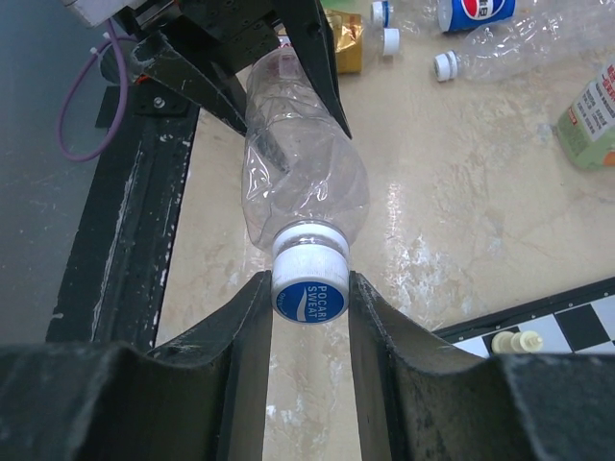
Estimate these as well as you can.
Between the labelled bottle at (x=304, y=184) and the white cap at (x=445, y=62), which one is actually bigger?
the labelled bottle

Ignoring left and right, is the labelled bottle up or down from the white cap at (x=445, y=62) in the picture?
down

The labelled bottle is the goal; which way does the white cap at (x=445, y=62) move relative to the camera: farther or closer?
closer

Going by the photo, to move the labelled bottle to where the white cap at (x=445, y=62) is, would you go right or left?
right

